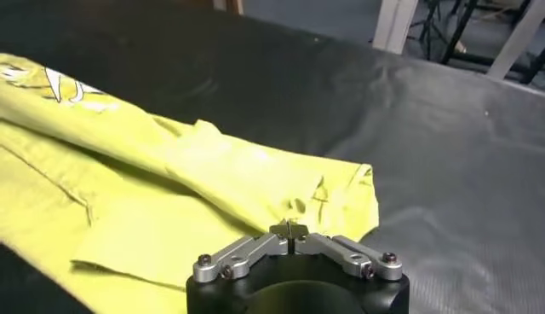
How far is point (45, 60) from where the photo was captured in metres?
0.46

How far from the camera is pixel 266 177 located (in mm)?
284

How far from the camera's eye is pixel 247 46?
0.49 meters

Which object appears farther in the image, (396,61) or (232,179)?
(396,61)

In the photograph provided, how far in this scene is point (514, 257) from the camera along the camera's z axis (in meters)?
0.24

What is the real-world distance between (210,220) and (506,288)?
25.2cm

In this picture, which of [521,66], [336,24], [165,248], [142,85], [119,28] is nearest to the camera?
[165,248]

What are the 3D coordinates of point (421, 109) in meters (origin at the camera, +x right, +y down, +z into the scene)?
(0.197, -0.070, 0.374)

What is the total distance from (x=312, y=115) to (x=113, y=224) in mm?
253

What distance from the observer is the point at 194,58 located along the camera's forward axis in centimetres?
46.0

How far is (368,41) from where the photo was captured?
7.472 feet

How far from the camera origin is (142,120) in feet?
1.07

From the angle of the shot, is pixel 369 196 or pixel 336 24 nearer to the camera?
pixel 369 196

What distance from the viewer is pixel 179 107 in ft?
1.23

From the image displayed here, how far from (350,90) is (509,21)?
10.031ft

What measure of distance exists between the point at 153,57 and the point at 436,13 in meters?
2.92

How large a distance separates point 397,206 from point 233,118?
218 millimetres

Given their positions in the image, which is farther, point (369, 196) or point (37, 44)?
point (37, 44)

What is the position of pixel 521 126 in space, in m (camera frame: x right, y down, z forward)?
(0.313, -0.044, 0.351)

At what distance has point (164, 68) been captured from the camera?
44.0 centimetres

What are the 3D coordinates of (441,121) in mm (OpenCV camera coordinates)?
(215, -52, 358)

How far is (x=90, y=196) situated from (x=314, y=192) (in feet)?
0.72

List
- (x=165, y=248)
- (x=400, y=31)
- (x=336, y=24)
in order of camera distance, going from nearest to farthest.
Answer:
(x=165, y=248) < (x=400, y=31) < (x=336, y=24)
